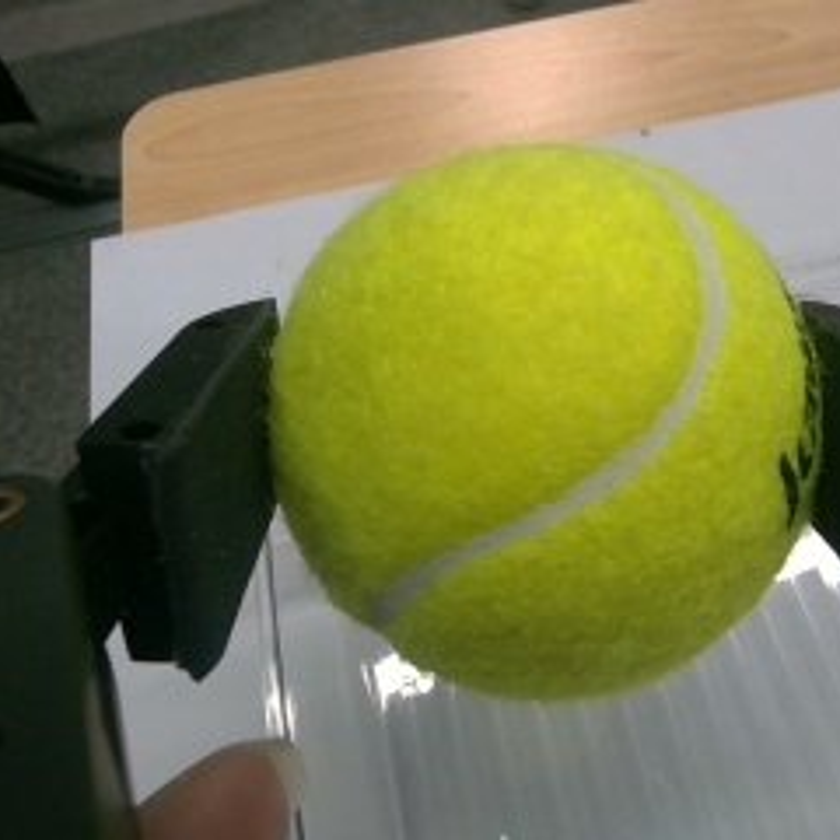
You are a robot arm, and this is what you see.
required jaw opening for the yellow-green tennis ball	6.7 cm
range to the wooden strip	32.5 cm
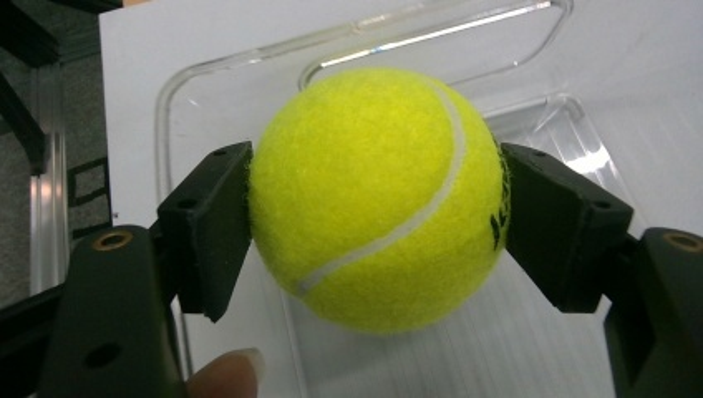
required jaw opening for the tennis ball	6.7 cm
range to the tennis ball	7.8 cm
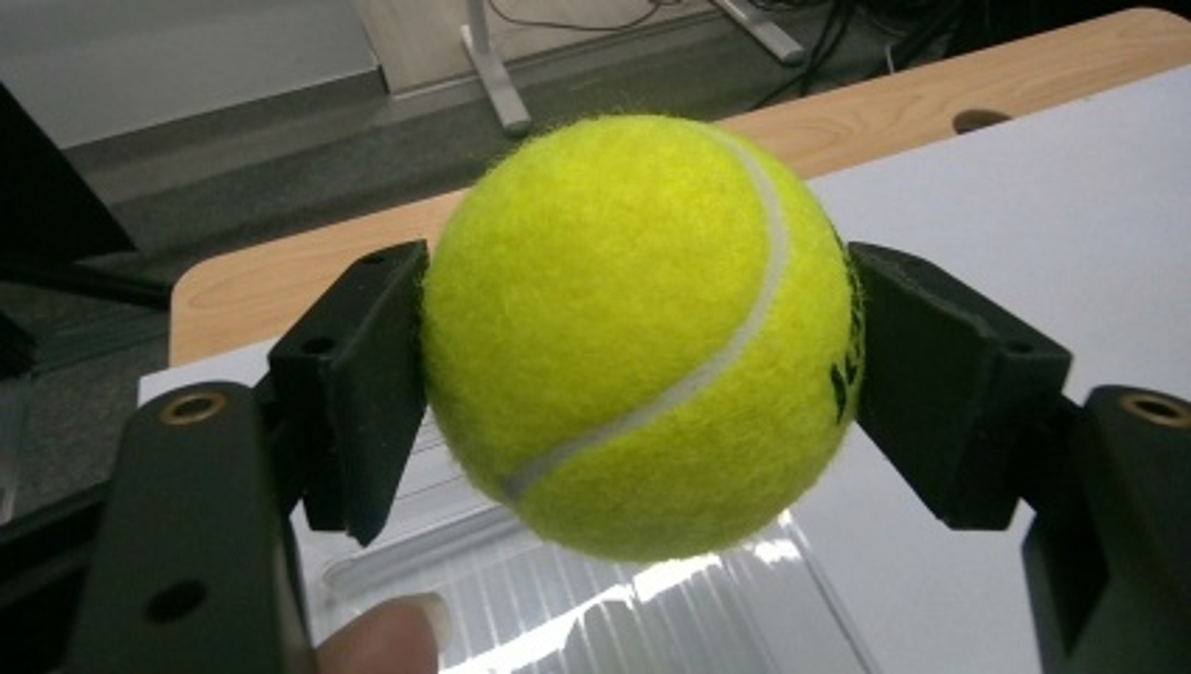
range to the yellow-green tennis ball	7.8 cm
